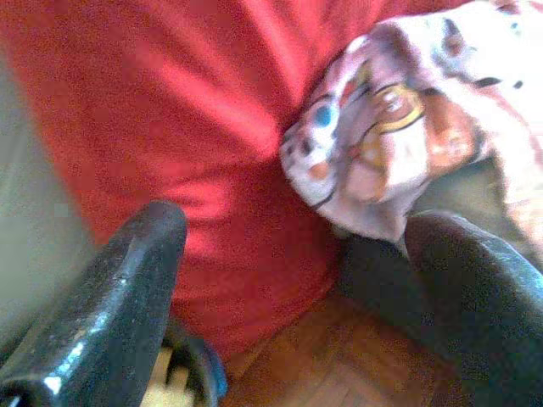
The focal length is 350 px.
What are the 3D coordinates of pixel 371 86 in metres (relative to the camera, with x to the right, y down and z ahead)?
(0.129, -0.155, 0.437)

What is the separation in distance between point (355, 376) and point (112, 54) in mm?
659

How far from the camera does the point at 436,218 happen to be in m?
0.091

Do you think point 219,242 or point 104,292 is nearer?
point 104,292

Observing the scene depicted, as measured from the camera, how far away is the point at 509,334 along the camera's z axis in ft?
0.202

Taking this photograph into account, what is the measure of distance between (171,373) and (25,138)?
358mm

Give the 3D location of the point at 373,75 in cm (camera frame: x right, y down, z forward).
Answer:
(13.2, -16.8, 43.7)

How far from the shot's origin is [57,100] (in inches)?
9.41

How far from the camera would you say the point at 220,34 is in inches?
9.61

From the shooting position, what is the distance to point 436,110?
39.2cm

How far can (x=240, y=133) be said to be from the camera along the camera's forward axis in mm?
342

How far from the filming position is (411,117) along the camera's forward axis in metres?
0.396

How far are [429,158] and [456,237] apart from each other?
335mm

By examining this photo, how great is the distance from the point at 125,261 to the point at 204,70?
8.87 inches

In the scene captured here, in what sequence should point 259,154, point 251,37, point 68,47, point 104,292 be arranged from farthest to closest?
point 259,154
point 251,37
point 68,47
point 104,292

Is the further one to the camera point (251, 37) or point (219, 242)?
point (219, 242)

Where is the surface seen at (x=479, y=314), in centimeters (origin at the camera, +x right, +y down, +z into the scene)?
(4.3, 2.3, 6.9)

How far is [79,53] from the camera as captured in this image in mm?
211

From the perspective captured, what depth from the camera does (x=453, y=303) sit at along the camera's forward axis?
3.09 inches

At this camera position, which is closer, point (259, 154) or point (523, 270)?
point (523, 270)

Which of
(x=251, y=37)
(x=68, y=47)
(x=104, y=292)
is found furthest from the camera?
(x=251, y=37)

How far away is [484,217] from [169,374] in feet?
1.550

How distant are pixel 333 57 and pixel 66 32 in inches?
13.39
